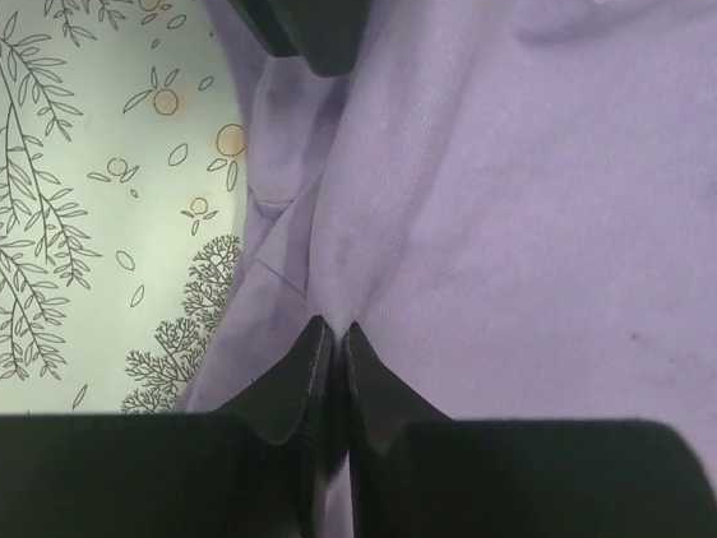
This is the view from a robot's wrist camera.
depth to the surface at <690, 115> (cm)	17.7
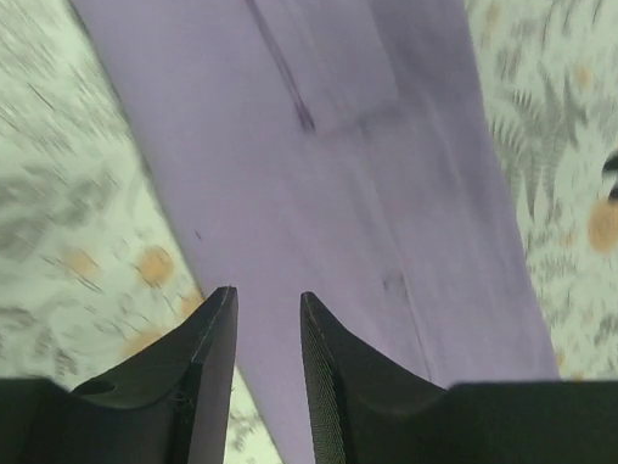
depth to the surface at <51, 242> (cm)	22.3
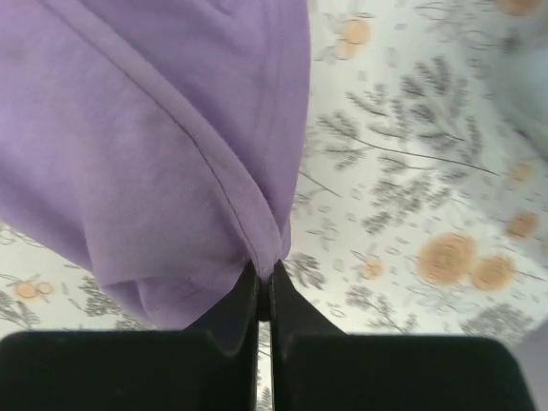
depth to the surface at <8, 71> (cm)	15.5
